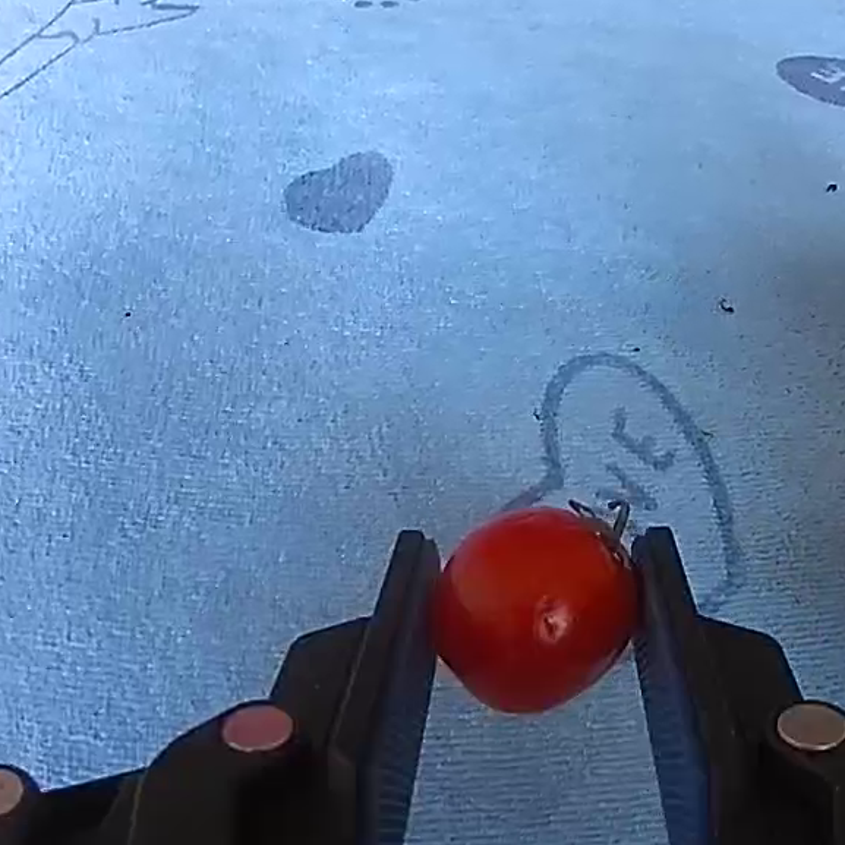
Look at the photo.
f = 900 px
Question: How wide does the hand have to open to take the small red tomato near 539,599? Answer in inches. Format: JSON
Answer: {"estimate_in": 1.1}

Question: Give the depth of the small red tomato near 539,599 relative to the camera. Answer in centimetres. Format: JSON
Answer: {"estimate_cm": 10.6}

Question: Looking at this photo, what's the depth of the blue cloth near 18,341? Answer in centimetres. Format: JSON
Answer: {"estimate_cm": 19.7}

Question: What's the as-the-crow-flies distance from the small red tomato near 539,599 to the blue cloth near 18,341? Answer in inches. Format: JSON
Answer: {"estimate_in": 6.3}

